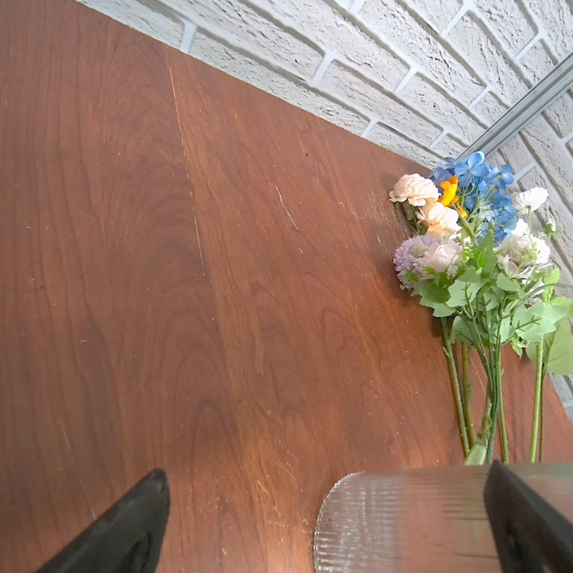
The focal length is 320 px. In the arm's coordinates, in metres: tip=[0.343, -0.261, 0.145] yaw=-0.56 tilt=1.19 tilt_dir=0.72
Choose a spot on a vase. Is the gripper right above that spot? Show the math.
Vase: pixel (400, 521)
Where the gripper would land: (195, 511)
Gap right in the image: about 0.098 m
Gap up in the image: about -0.004 m
Image right, in the arm's axes = (cos(yaw), sin(yaw)) = (cos(-0.56), sin(-0.56)) = (0.847, -0.531)
Image up, in the arm's axes = (-sin(yaw), cos(yaw)) = (0.531, 0.847)
Move = gap right * image right + gap up * image up = 0.098 * (0.847, -0.531) + (-0.004) * (0.531, 0.847) = (0.081, -0.055) m
Goal = tip + move = (0.343, -0.261) + (0.081, -0.055) = (0.424, -0.316) m
Length of the move = sqrt(0.081^2 + (-0.055)^2) = 0.098 m
Lined up (within 0.02 m)? 0.098 >= 0.02, so no
